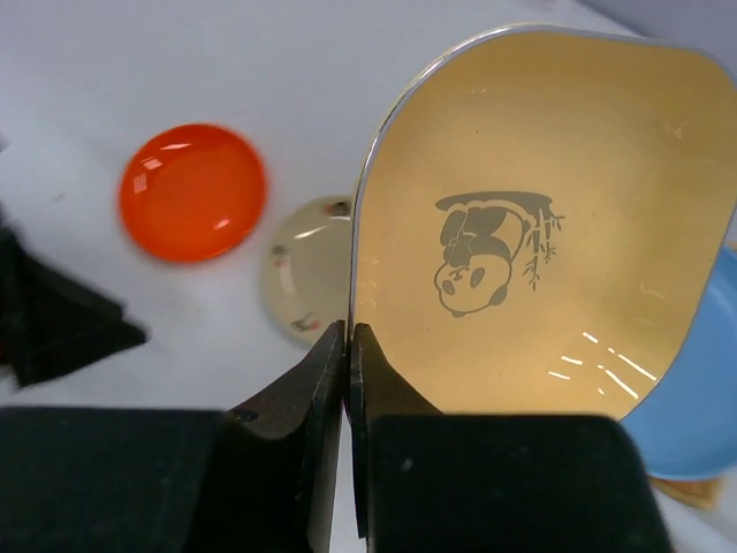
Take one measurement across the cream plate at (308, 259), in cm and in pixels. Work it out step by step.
Real span ~ 13.9 cm
Endpoints: (304, 342), (308, 204)
Apparent span = sqrt((308 - 304)**2 + (342 - 204)**2) = 138 px
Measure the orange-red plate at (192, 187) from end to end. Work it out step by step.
Real span ~ 14.8 cm
Endpoints: (121, 210), (264, 174)
Apparent span = sqrt((264 - 121)**2 + (210 - 174)**2) = 147 px
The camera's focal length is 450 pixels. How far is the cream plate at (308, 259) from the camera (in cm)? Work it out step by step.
Depth = focal length * real span / apparent span = 450 * 13.9 / 138 = 45.3 cm
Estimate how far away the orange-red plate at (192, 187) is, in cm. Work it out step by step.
Depth = focal length * real span / apparent span = 450 * 14.8 / 147 = 45.3 cm
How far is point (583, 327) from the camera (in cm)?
20.9
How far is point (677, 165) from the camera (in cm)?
18.7
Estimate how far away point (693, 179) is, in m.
0.187
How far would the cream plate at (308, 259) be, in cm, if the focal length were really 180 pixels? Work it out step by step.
Depth = focal length * real span / apparent span = 180 * 13.9 / 138 = 18.1 cm
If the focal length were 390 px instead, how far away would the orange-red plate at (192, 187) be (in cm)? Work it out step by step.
Depth = focal length * real span / apparent span = 390 * 14.8 / 147 = 39.3 cm
